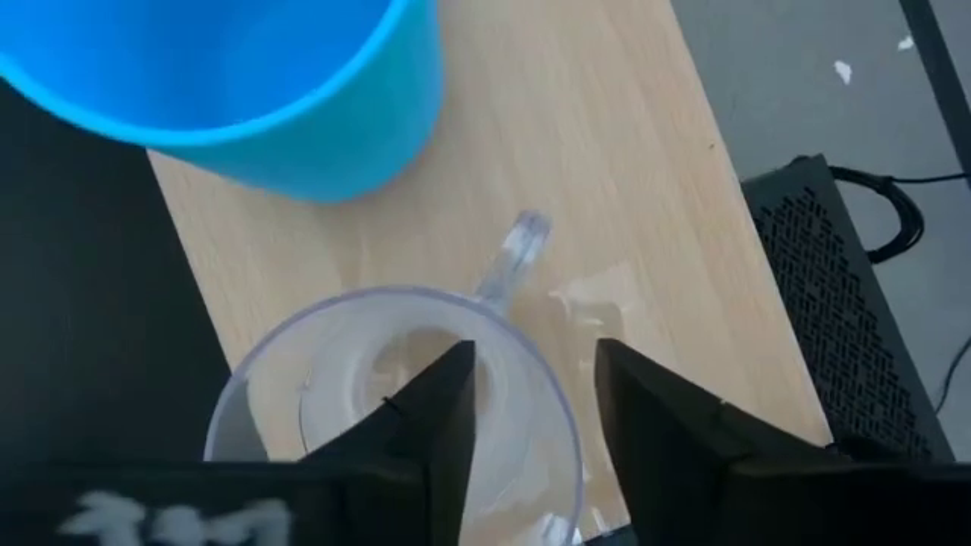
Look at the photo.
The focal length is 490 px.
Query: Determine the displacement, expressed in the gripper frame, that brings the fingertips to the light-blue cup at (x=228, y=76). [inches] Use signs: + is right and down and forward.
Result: -3.6, -2.4, 2.7
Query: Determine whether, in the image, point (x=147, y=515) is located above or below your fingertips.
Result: below
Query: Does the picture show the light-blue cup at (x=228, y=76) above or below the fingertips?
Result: above
